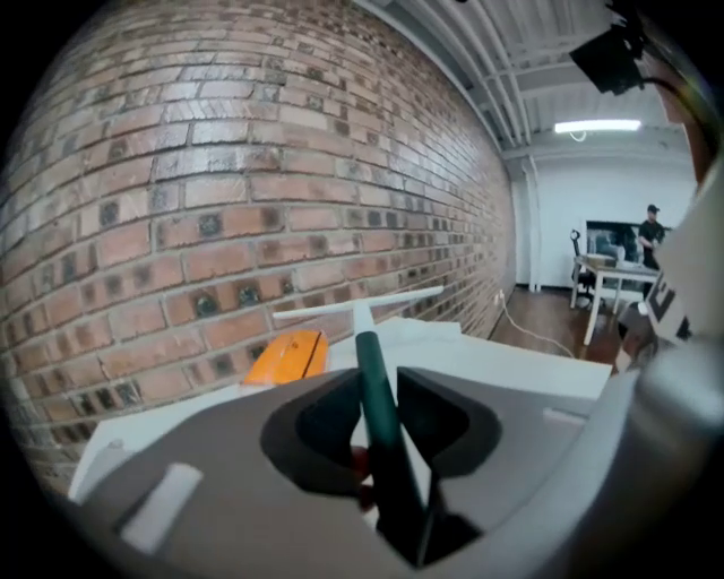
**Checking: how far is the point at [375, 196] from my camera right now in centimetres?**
42.2

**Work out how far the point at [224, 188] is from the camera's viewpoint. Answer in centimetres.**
21.4

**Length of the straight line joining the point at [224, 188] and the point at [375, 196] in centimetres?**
34.3

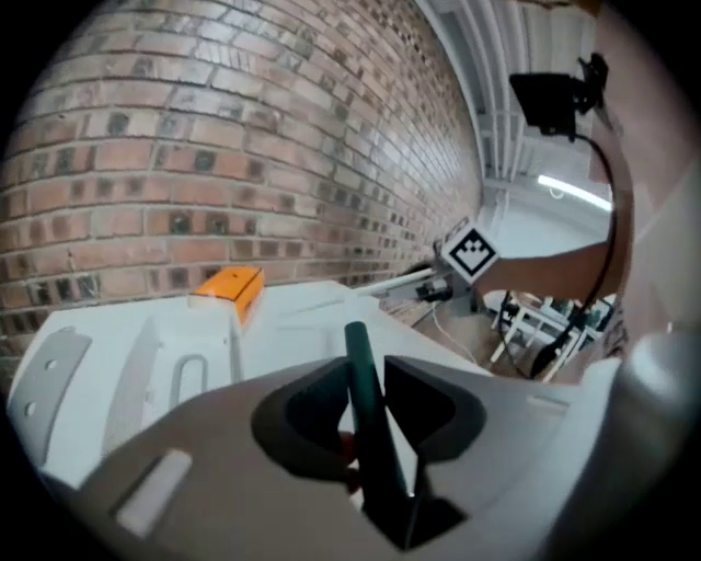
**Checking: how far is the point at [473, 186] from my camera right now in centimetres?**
172.9

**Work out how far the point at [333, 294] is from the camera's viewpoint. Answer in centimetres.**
46.5

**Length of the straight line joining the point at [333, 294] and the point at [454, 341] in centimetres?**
177.3

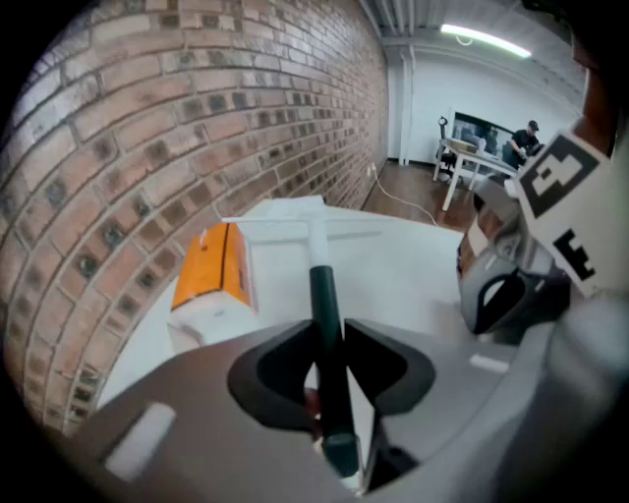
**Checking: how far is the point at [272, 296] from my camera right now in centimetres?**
17.9

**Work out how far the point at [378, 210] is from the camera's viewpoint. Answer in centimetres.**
150.4

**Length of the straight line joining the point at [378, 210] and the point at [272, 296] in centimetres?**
157.2

